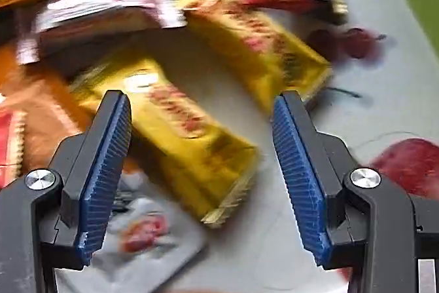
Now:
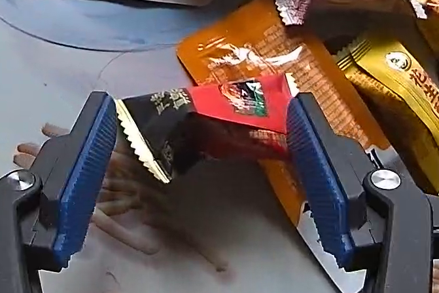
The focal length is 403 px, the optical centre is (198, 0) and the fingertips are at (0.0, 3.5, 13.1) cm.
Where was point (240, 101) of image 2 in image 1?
out of view
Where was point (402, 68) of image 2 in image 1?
[141, 87]
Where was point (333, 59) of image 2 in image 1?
[68, 89]
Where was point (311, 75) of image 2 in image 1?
[44, 108]
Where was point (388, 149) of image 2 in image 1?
[133, 172]
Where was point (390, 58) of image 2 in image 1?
[132, 78]
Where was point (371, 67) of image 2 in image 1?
[107, 91]
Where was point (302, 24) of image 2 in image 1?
[39, 61]
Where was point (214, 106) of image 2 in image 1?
out of view
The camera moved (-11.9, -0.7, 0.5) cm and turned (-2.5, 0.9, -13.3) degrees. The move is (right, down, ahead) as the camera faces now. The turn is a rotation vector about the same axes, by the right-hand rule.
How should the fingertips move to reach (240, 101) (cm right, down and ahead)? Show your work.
Same point in image 1: out of view, so can't triangulate
Depth by eye ≈ 12.6 cm
Right of the camera ≈ 1.4 cm
Down from the camera ≈ 3.3 cm
Offset = (right, down, depth) − fingertips = (1.4, 3.3, 12.6) − (0.0, 3.5, 13.1) = (1.4, -0.2, -0.5) cm
Between the fingers? yes
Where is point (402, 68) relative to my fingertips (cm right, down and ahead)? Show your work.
Same point in image 1: (141, 87)
Lens distortion: too large to triangulate
Depth by eye ≈ 15.4 cm
Right of the camera ≈ 8.7 cm
Down from the camera ≈ 2.9 cm
Offset = (right, down, depth) − fingertips = (8.7, 2.9, 15.4) − (0.0, 3.5, 13.1) = (8.7, -0.6, 2.3) cm
Between the fingers? no
